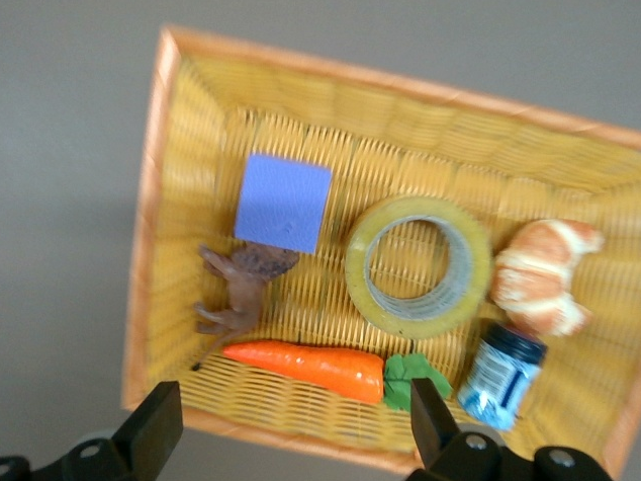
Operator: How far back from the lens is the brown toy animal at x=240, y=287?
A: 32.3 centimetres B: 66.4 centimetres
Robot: A
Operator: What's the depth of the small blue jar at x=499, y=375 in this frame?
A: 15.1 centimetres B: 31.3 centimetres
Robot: B
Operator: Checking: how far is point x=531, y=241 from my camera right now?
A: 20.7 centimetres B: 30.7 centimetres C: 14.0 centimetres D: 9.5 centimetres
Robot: B
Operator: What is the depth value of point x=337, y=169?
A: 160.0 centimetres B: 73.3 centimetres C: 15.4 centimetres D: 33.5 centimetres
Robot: D
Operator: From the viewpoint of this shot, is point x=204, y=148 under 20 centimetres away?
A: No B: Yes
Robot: A
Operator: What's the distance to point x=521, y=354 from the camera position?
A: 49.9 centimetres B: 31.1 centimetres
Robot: B
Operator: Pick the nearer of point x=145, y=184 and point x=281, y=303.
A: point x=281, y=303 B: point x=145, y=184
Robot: B
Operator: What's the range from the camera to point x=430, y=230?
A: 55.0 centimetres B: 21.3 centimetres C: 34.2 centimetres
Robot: C
